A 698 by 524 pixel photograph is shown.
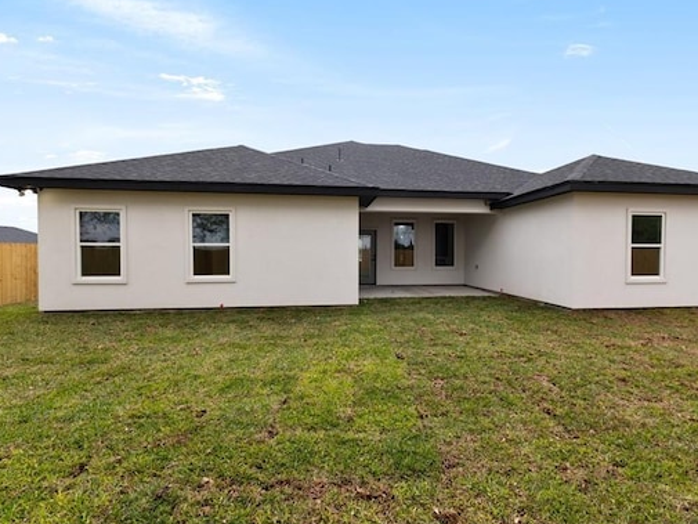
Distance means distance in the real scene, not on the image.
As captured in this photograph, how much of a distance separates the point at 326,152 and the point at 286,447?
13.3m

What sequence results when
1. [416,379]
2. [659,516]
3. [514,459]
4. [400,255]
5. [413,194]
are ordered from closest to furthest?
[659,516], [514,459], [416,379], [413,194], [400,255]

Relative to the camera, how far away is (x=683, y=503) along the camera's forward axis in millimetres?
2323

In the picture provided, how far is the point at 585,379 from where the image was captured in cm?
451

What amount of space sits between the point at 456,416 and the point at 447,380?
939 mm

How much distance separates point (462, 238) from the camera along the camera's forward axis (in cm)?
1478

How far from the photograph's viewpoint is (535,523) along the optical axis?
2.21 meters

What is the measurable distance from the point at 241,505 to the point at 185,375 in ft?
8.94

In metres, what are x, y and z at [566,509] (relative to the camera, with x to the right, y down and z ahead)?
(1.26, 1.42, 2.31)

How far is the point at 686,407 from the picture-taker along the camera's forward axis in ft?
12.1

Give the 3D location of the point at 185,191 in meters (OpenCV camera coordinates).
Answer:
(-3.42, -1.50, 9.04)

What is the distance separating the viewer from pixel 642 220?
887cm

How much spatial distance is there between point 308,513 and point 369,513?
34cm

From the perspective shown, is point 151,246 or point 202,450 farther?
point 151,246

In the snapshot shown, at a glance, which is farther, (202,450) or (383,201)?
(383,201)

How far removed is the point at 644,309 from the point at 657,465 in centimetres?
763

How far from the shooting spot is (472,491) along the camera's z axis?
252 centimetres

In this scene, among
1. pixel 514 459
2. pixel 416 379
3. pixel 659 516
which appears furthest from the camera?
pixel 416 379

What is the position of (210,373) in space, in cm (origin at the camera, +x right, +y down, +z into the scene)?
(-158, 129, 493)

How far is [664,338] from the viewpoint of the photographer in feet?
21.1

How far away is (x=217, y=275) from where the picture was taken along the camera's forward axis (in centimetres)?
943

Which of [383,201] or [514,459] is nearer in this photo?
[514,459]

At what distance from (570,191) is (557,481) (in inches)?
291
